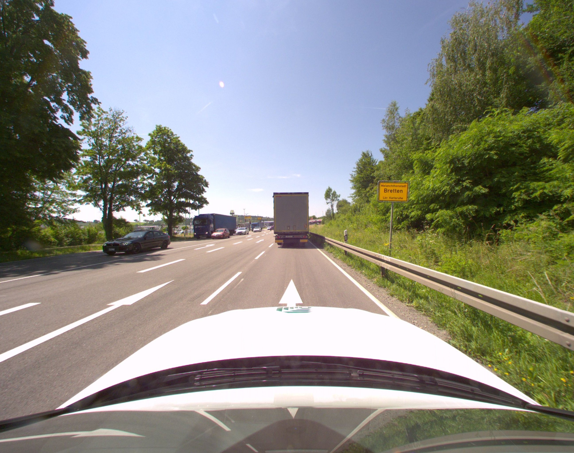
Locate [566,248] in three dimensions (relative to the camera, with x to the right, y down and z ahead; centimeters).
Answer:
(634, 53, 494)

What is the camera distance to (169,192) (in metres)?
36.3

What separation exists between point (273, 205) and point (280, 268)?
316 inches

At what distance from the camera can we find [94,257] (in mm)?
12731

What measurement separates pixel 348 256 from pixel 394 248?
3.12m

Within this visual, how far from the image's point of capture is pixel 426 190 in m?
8.97

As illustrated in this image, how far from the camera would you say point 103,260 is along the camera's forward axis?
35.5 ft

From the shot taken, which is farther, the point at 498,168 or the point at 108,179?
the point at 108,179

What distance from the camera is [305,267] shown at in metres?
8.00

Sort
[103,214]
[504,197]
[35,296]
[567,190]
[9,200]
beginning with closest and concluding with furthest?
[35,296] → [567,190] → [504,197] → [9,200] → [103,214]

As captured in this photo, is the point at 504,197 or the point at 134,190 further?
the point at 134,190

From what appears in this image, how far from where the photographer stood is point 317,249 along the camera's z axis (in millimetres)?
13998

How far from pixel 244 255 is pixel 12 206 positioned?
16.8m

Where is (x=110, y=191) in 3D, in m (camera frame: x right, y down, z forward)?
(-23.89, -4.36, 28.43)

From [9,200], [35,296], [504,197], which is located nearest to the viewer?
[35,296]

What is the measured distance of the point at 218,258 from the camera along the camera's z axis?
1072cm

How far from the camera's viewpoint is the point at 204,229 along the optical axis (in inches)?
1327

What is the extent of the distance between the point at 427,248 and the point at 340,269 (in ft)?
10.1

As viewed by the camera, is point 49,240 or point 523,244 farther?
point 49,240

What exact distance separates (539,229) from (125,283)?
38.5 feet

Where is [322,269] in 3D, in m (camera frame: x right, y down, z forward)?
(1.09, 1.52, 7.52)

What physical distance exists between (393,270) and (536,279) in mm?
2634

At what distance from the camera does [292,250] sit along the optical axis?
13.6 m
